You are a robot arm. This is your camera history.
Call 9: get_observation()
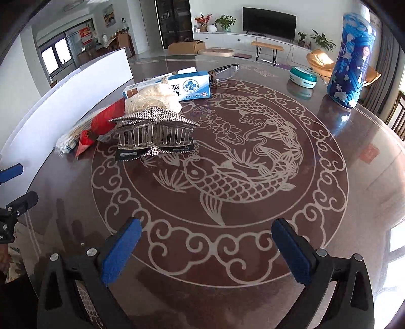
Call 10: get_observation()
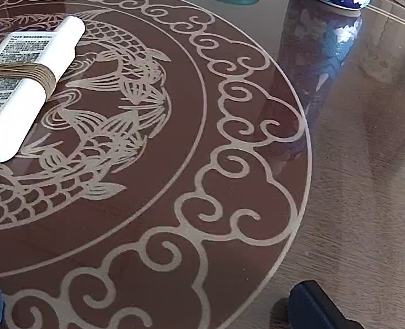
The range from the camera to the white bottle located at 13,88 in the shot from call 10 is fourteen centimetres.
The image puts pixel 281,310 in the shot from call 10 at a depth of eleven centimetres.
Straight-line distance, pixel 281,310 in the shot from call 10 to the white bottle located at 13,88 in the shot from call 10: fifteen centimetres.
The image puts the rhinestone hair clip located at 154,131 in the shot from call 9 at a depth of fifteen centimetres.
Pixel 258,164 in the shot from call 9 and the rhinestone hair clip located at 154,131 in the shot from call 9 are eleven centimetres apart.
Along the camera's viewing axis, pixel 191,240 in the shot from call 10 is thirteen centimetres out.
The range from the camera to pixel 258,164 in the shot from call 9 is sixteen centimetres.
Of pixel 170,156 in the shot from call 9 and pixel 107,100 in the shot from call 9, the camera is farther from pixel 107,100 in the shot from call 9.
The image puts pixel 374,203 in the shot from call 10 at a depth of fifteen centimetres.
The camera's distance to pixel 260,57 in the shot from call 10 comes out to twenty-two centimetres.
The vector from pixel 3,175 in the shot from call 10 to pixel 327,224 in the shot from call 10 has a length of fourteen centimetres.
